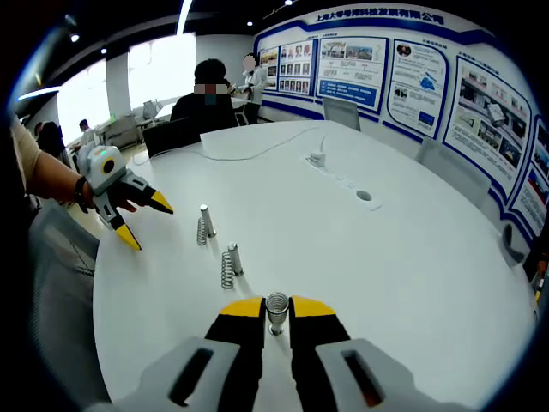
I need to know: is the spot at pixel [200, 239] over 20 cm from the camera? (Y/N)
Answer: Y.
depth from camera for the spot at pixel [346, 80]
(Unit: cm)
Answer: 180.5
Of the spot at pixel [431, 208] and the spot at pixel [159, 283], which lies nearer to the camera?
Answer: spot at pixel [159, 283]
